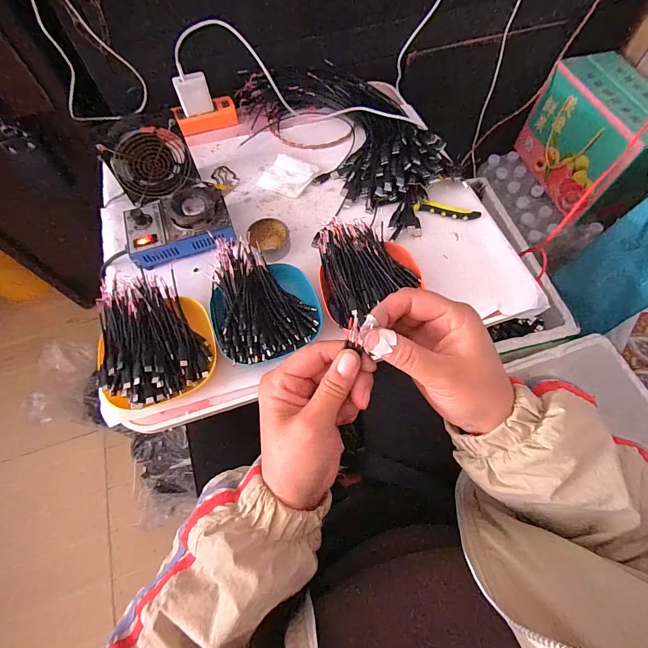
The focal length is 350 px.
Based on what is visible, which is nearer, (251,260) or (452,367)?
(452,367)

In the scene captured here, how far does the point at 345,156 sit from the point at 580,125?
611 mm

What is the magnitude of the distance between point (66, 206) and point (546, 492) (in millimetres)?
992

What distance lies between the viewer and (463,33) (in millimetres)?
711

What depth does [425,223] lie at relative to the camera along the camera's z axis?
1.803 feet

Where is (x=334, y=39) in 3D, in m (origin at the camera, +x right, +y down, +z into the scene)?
(0.020, -0.545, 0.666)

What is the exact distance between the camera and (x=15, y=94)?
0.58 m

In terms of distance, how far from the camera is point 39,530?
0.97 m

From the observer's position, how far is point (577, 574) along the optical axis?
0.707ft

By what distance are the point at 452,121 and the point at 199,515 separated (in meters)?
0.98

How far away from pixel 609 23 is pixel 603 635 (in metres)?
1.12

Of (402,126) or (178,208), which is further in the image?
(402,126)

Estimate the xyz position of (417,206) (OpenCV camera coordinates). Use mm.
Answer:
(150, -188, 558)

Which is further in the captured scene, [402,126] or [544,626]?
[402,126]

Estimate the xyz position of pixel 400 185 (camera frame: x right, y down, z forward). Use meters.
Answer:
(0.119, -0.215, 0.542)

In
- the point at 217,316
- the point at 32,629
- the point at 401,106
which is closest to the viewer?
the point at 217,316

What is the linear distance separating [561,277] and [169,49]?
0.93 metres

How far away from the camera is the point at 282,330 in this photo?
0.44m

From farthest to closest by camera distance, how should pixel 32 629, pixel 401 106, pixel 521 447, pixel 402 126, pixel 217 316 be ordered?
pixel 32 629 → pixel 401 106 → pixel 402 126 → pixel 217 316 → pixel 521 447

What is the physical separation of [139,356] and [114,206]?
0.999 ft

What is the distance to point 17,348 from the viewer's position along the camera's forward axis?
4.319 feet

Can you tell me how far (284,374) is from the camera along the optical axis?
24.5 cm

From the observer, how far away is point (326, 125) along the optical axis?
26.11 inches
